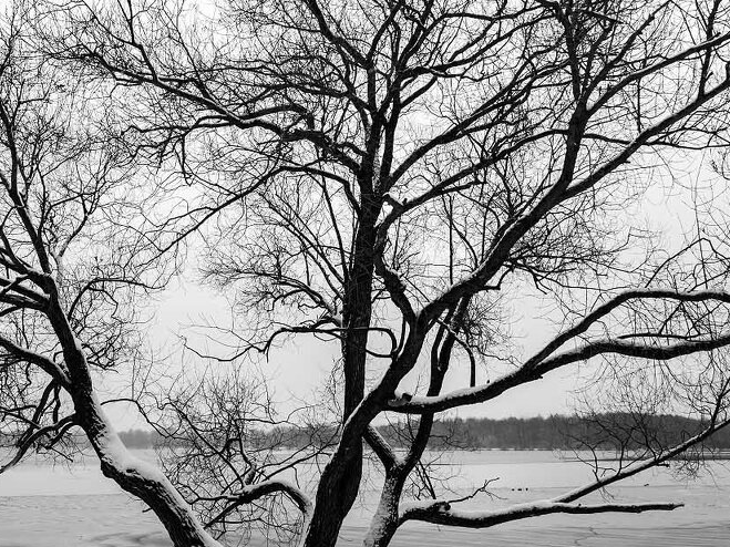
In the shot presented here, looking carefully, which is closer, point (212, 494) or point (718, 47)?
point (718, 47)

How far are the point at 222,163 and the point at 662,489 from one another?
57456mm

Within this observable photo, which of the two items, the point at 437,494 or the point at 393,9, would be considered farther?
the point at 437,494

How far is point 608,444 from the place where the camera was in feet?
35.4

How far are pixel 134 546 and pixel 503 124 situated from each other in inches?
969

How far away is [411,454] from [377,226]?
3146 millimetres

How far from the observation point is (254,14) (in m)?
10.5

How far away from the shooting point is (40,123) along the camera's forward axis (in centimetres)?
1102

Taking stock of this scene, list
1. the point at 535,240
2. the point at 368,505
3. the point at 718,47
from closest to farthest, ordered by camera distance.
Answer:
the point at 718,47 → the point at 535,240 → the point at 368,505

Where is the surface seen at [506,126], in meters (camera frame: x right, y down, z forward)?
(1.59, -1.67, 10.14)

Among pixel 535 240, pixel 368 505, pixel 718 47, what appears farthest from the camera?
pixel 368 505

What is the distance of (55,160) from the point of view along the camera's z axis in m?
11.2

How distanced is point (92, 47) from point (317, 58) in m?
2.70

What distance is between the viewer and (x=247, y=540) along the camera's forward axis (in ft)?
41.5

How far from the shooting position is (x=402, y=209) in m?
9.90

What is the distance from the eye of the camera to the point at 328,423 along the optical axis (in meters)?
12.2

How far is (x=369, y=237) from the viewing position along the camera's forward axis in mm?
10401

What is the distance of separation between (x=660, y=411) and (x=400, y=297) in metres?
3.30

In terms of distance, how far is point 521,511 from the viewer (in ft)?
34.6

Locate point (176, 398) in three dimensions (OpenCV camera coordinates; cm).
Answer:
(-248, 164, 1143)

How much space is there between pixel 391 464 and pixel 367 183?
379cm

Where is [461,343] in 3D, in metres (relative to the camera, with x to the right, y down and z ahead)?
(1.18, 0.87, 11.24)

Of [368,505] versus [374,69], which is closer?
[374,69]
